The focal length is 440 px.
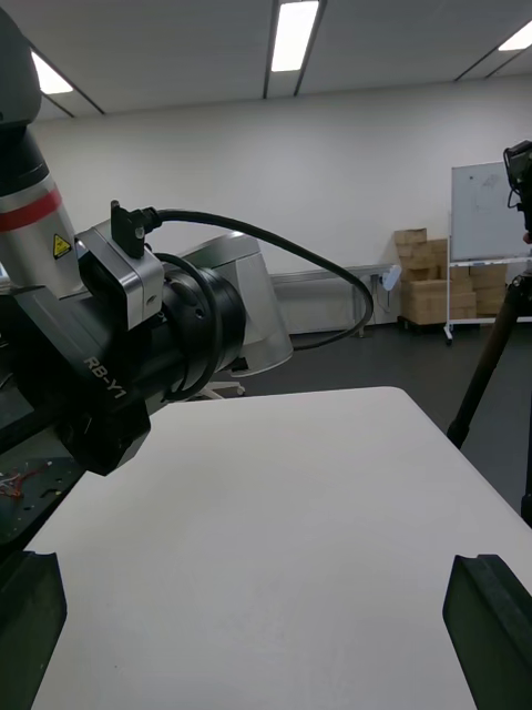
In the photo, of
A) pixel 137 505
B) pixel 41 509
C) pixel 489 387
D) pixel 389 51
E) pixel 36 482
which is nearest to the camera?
pixel 137 505

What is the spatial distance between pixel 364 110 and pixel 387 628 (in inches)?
219.47

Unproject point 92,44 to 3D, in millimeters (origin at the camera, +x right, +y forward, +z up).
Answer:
(-1429, 3682, 2662)

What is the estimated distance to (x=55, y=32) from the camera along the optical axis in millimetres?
3465

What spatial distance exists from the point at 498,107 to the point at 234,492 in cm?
582.6

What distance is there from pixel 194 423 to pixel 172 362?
0.825 metres

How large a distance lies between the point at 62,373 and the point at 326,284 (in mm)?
5201

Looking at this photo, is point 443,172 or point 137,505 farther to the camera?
point 443,172

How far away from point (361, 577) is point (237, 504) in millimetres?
242

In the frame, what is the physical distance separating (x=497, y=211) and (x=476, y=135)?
1.241 meters

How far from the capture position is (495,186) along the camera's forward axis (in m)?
4.286

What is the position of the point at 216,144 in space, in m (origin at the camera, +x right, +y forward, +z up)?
(-0.506, 5.095, 2.485)

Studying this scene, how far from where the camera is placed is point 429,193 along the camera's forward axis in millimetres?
5062

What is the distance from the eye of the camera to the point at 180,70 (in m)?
4.219

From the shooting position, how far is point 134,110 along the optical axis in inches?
201.06

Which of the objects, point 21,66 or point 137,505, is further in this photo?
point 137,505

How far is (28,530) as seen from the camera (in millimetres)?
1704

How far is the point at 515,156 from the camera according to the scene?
0.959 metres

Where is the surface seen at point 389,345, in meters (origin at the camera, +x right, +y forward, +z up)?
(1.421, 4.774, 0.117)

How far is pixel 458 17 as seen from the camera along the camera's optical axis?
3.664 metres

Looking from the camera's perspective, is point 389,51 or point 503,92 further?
point 503,92

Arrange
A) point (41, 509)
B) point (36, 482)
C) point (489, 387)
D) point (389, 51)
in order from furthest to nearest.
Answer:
point (389, 51)
point (489, 387)
point (36, 482)
point (41, 509)

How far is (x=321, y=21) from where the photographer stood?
11.732 feet
